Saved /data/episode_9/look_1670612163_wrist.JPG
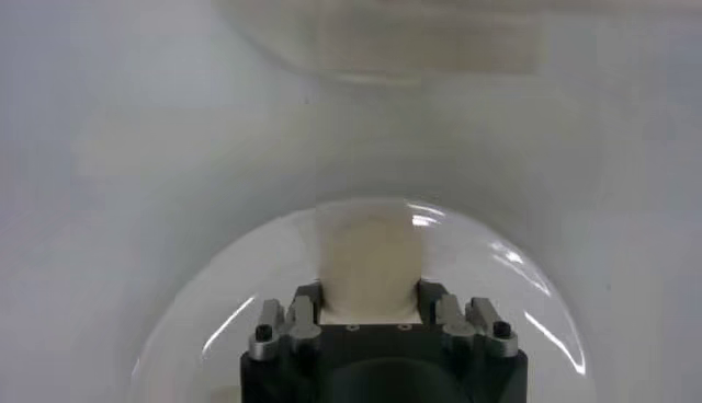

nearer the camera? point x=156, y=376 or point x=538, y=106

Point x=156, y=376.

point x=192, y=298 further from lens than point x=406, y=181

No.

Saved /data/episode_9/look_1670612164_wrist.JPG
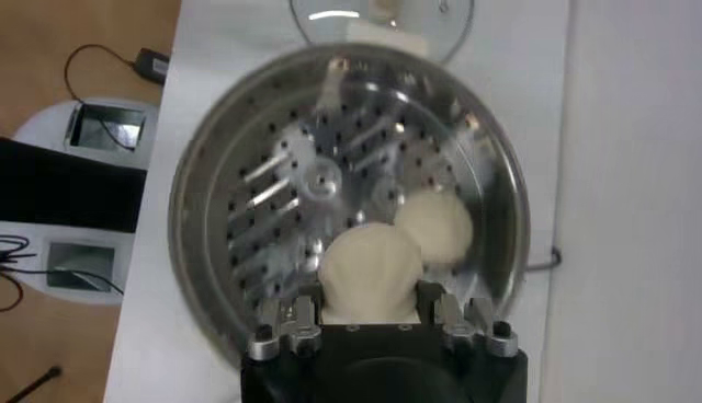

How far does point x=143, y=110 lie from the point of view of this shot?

About 1010 mm.

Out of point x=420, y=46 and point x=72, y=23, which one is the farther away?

Point x=72, y=23.

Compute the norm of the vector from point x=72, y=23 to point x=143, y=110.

About 561 mm.

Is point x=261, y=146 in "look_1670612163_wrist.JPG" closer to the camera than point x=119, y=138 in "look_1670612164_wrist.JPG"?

Yes.

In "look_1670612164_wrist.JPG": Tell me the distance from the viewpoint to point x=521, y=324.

About 517 mm.

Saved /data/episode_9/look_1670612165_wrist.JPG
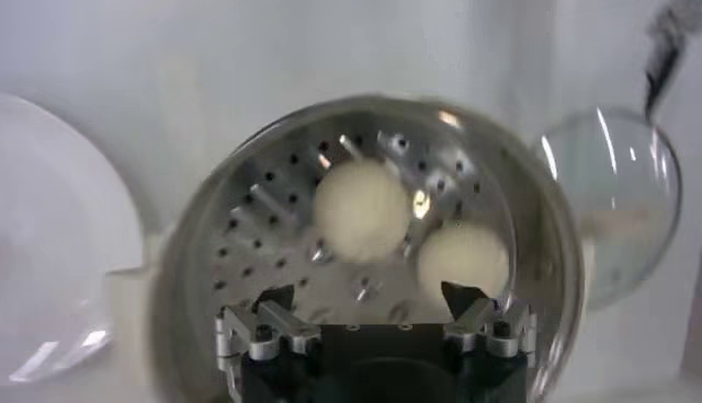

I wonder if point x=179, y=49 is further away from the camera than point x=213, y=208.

Yes.

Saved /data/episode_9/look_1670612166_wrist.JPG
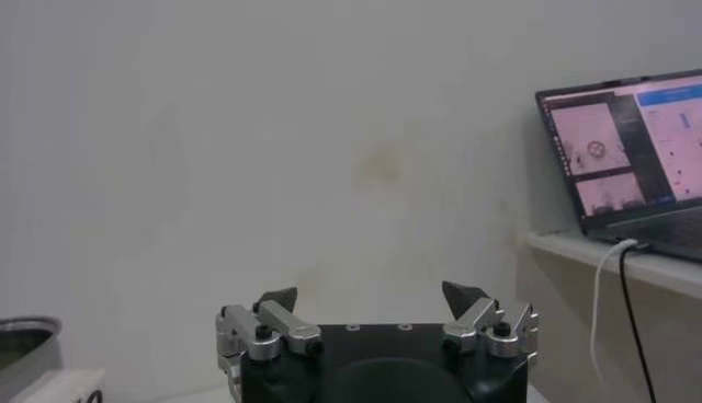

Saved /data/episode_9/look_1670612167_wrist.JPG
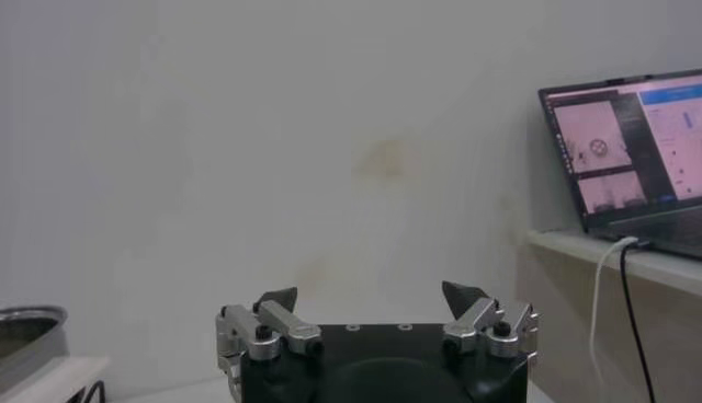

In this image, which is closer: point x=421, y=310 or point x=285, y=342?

Point x=285, y=342.

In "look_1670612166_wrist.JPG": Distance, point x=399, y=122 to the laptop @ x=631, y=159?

About 411 mm.

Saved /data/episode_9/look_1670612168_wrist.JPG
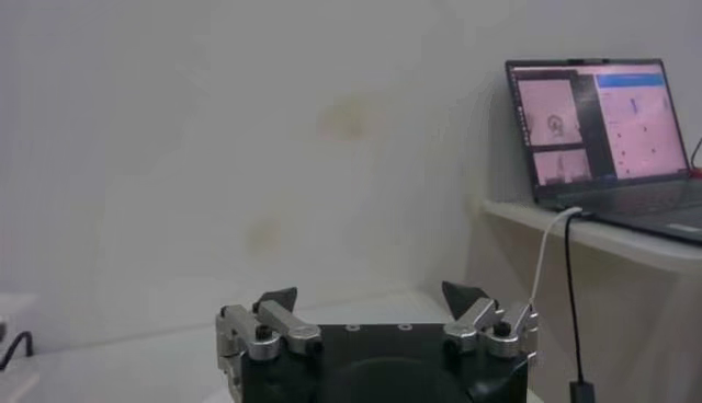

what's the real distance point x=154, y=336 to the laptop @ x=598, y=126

About 859 mm.

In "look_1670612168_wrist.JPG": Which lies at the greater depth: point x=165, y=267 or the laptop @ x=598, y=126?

The laptop @ x=598, y=126.

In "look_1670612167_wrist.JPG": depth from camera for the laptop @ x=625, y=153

About 627 mm.

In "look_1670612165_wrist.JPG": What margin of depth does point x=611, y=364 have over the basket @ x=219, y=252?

About 295 mm.

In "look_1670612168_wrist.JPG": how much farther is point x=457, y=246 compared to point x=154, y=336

About 143 mm.

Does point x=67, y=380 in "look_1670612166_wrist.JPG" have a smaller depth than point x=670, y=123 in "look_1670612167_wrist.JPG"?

Yes.

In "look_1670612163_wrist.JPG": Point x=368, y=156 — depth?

About 255 mm.

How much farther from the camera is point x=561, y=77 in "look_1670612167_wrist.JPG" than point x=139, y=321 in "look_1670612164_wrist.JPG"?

192 mm.

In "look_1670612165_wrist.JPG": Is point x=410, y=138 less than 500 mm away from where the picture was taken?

Yes.

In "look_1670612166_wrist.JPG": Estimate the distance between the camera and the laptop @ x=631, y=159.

About 626 mm.

